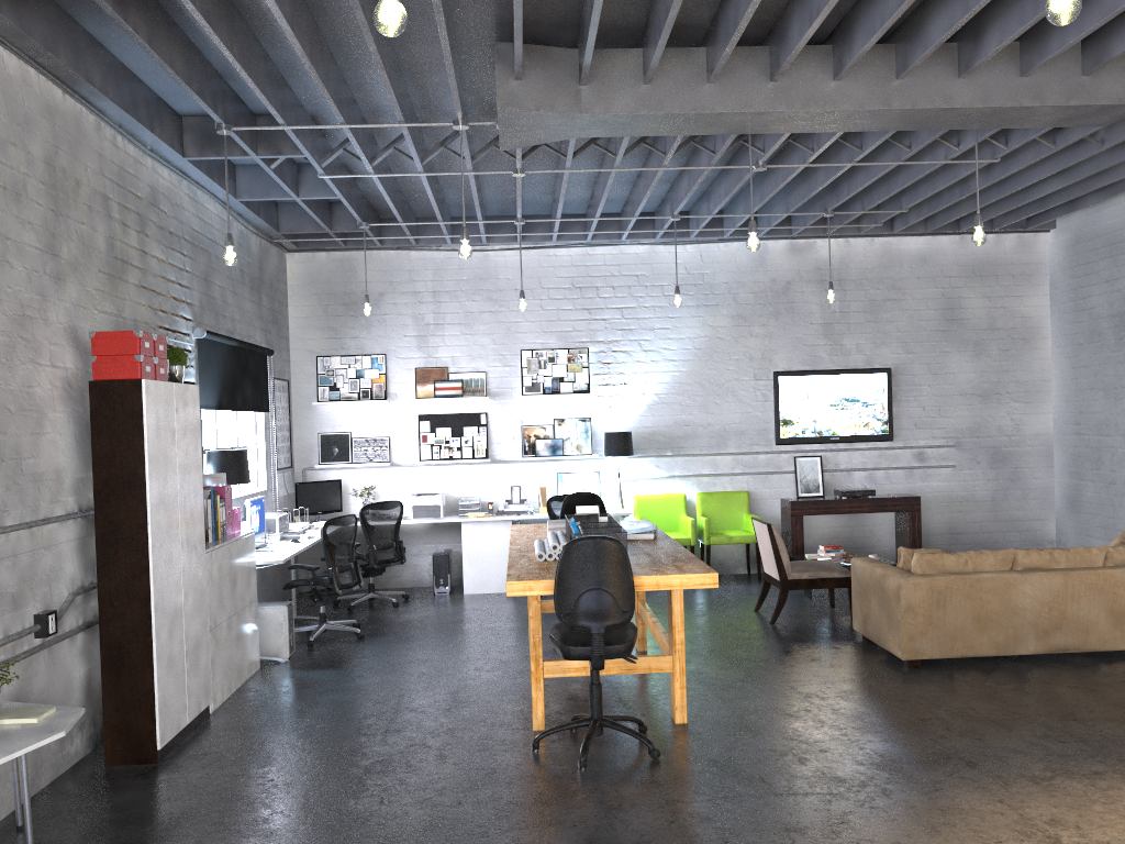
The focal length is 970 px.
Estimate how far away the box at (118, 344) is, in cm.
525.0
